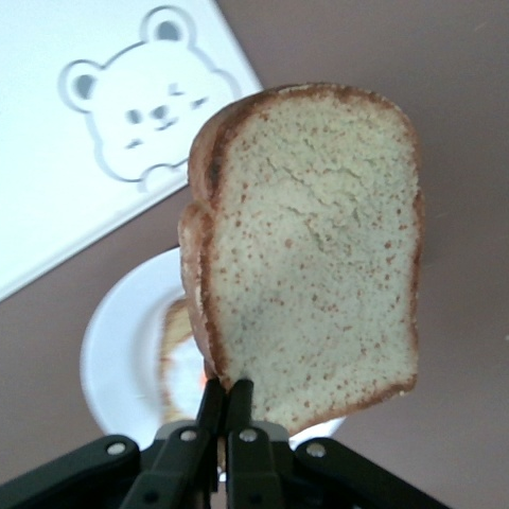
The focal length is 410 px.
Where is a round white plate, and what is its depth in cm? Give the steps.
Pixel: (120, 349)
Opposite edges: (85, 335), (158, 348)
Span in the image = √((158 - 85)² + (348 - 335)²) = 74 px
Physical span ≈ 5.7 cm
Depth = focal length × physical span / span in the image = 410 × 5.7 / 74 = 31.6 cm
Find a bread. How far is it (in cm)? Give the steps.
Pixel: (301, 225)
Opposite edges: (300, 85), (300, 429)
Span in the image = 429 - 85 = 344 px
Physical span ≈ 13.3 cm
Depth = focal length × physical span / span in the image = 410 × 13.3 / 344 = 15.9 cm
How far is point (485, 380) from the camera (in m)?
0.406
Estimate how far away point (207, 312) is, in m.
0.136
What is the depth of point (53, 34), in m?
0.279
